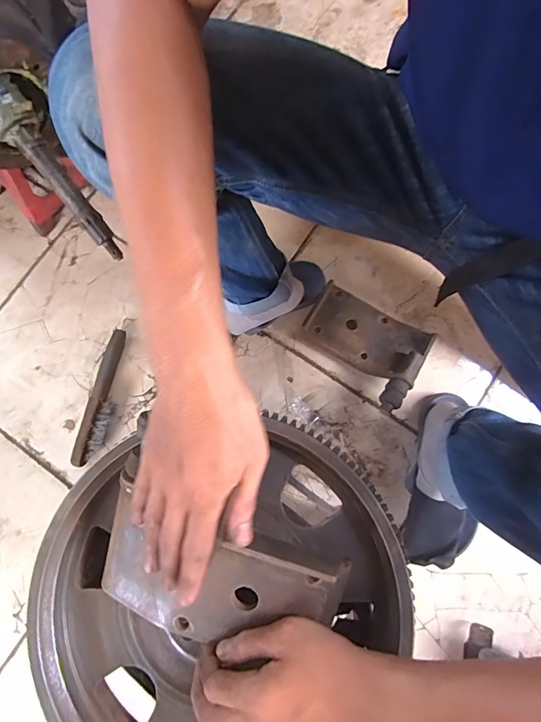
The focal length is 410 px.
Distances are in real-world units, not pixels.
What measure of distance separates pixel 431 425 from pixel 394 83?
0.438 metres

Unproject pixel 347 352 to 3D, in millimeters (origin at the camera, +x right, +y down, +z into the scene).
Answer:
(130, -15, 680)

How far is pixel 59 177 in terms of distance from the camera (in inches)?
19.89

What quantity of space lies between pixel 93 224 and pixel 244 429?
402 mm

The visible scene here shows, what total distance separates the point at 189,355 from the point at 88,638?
0.954 ft

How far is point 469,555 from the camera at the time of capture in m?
0.636

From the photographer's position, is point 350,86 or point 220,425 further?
point 350,86

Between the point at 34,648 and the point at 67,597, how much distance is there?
40mm

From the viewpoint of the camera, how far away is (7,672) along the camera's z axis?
25.26 inches

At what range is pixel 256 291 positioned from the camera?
0.561 metres

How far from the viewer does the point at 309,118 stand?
1.146ft

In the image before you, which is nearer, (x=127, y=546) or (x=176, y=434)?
(x=176, y=434)

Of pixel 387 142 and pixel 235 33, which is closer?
pixel 235 33

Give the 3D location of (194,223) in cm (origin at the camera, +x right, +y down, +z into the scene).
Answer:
(-4.5, -8.1, 24.1)

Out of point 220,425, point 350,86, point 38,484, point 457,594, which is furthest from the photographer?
point 38,484

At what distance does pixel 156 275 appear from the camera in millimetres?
245

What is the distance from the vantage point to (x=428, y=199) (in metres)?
0.416

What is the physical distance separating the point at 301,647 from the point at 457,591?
46.4 centimetres

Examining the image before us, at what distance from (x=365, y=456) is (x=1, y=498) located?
24.39 inches

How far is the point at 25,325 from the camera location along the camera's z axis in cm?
75.0

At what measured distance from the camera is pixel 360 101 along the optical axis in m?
0.363

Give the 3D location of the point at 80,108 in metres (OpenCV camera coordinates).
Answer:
(-0.133, -0.177, 0.284)

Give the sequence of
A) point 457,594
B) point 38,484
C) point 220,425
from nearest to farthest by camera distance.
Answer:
point 220,425
point 457,594
point 38,484
